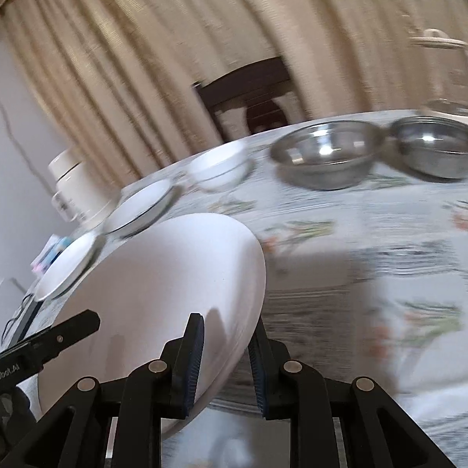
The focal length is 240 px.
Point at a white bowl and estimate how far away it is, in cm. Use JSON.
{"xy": [222, 167], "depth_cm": 33.8}
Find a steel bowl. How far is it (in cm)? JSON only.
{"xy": [332, 155], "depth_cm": 29.5}
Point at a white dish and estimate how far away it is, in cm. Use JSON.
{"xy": [128, 211], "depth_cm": 49.9}
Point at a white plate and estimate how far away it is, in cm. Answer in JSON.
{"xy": [68, 259], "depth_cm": 49.8}
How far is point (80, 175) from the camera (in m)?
0.556
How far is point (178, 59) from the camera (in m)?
0.642
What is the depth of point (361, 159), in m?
0.207
